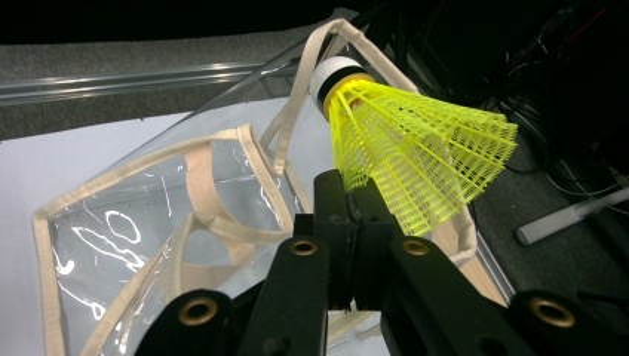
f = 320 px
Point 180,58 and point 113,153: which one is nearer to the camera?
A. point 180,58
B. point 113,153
B. point 113,153
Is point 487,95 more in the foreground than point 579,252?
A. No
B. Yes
A. No
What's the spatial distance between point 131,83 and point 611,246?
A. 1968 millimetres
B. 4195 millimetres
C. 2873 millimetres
A. 1968 millimetres
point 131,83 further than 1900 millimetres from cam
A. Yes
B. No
B. No
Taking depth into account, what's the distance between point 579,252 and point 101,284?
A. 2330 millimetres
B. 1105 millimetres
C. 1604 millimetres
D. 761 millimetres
C. 1604 millimetres
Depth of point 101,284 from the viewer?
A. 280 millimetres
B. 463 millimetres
A. 280 millimetres
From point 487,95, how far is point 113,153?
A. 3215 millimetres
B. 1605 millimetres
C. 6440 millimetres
B. 1605 millimetres
